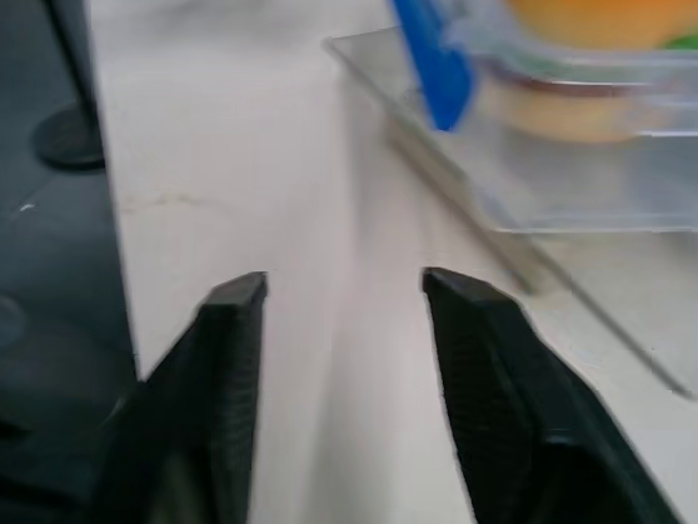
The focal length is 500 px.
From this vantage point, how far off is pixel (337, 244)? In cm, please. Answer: 22.2
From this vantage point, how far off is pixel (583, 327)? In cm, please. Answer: 18.7
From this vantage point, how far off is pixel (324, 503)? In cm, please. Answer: 14.6
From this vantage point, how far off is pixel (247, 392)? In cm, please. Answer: 7.9
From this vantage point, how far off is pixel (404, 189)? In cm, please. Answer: 24.8
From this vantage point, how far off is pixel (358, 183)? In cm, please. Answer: 25.1
